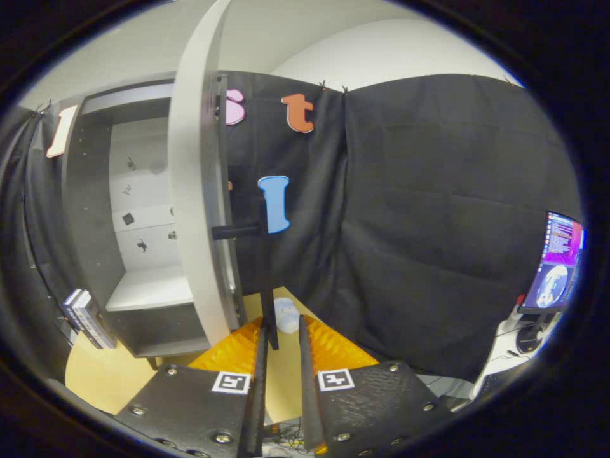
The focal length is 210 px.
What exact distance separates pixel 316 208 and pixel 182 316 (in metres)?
0.827

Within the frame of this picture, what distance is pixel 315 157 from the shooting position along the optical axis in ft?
3.396

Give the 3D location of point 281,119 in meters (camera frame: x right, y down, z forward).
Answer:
(-0.102, -0.636, 0.919)

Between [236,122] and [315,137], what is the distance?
417 mm

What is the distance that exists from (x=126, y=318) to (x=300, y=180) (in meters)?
1.002

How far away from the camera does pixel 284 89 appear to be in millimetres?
893

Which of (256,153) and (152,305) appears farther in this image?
(256,153)

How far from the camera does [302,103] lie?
3.100ft

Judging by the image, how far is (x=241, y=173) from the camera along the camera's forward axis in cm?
88.1

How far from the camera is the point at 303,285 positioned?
1.119 metres

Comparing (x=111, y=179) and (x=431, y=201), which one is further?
(x=431, y=201)

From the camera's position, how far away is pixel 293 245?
1.058 m

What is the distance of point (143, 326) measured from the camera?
0.455 meters

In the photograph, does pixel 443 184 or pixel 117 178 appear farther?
pixel 443 184

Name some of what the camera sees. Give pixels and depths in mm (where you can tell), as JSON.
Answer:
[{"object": "lit computer monitor", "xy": [558, 264]}, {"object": "cabinet door", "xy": [197, 209]}, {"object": "bare white shelf", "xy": [152, 289], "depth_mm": 433}, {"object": "dark bar handle", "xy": [265, 280]}, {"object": "light wooden table", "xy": [101, 376]}]

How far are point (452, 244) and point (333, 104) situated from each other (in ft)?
3.479

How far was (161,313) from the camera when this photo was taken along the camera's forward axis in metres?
0.561

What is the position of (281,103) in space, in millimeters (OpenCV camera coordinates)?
(-104, -759, 903)
